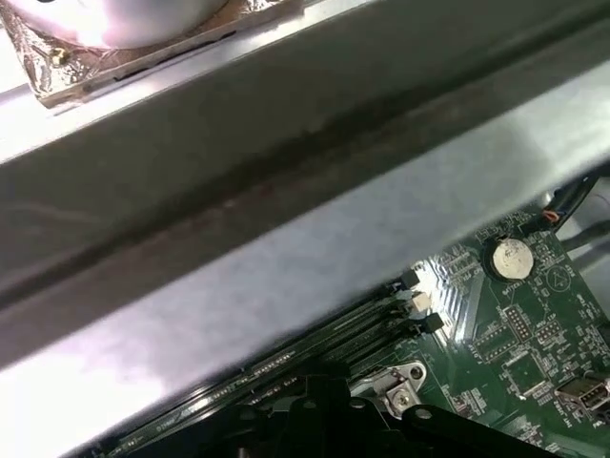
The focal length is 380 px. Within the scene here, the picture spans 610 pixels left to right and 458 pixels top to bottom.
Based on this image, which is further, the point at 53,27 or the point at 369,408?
the point at 53,27

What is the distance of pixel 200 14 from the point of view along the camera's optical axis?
0.686ft

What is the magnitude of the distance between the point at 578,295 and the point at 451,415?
0.401 feet

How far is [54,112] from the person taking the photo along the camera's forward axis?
0.674 ft

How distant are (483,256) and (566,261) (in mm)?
43

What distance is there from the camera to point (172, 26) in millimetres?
205

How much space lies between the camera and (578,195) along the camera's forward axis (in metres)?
0.199

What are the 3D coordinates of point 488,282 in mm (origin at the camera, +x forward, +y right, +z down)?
(181, 89, 24)

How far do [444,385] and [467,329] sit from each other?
28mm

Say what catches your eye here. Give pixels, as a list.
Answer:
- metal case rail (534, 105)

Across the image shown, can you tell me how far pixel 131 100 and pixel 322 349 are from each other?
0.169 meters

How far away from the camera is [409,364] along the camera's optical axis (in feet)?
0.560

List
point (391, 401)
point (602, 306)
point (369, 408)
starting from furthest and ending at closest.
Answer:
point (602, 306), point (391, 401), point (369, 408)

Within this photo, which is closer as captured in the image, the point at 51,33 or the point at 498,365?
the point at 498,365

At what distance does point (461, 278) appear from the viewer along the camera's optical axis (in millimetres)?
180

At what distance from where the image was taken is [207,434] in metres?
0.097

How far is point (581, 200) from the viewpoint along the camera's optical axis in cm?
20.0

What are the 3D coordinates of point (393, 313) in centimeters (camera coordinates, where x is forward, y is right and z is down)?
(17.1, 4.0, 3.6)
